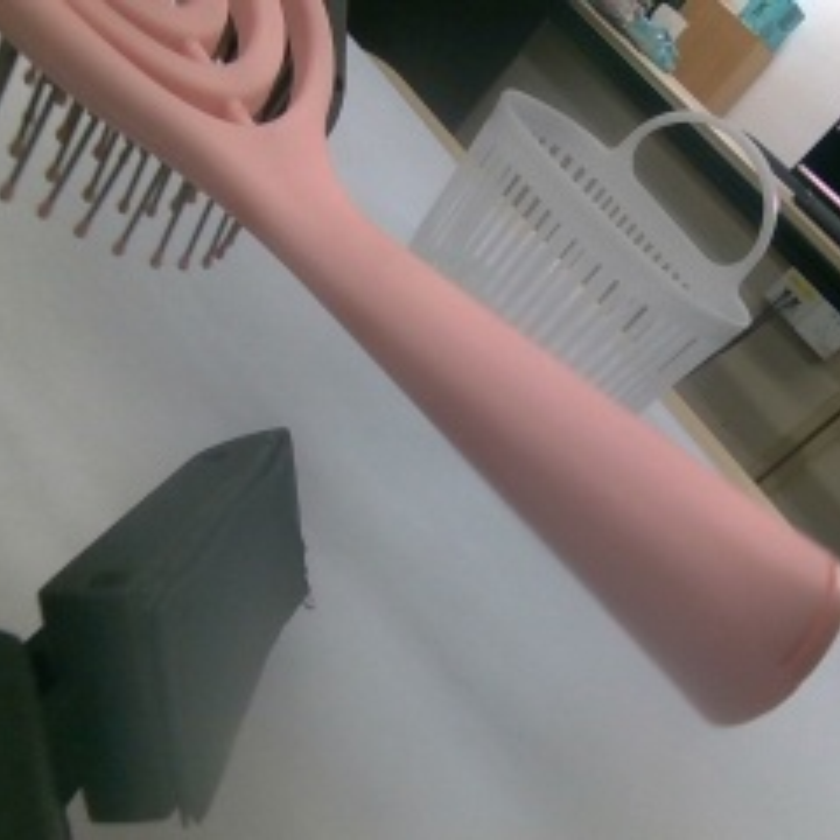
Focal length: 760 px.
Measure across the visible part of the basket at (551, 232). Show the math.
Actual size ≈ 12.9 cm
Opposite edges: (476, 138), (743, 305)
Size in pixels = sqrt((743 - 476)^2 + (305 - 138)^2) = 315 px
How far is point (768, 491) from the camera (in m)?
1.543
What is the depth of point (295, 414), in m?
0.241
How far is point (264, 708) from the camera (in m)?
0.168
